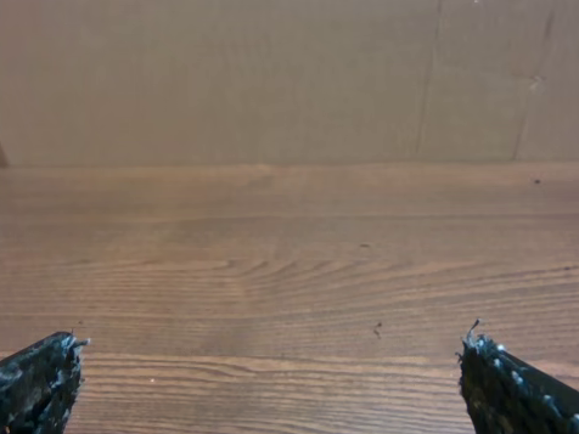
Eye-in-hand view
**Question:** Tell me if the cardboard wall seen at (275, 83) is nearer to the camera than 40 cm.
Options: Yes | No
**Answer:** No

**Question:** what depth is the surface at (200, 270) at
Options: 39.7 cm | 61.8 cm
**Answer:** 39.7 cm

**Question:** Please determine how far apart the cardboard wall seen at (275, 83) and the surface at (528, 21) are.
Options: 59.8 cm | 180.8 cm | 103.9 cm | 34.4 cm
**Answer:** 34.4 cm

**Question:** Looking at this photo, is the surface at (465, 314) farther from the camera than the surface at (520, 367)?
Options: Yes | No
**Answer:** Yes

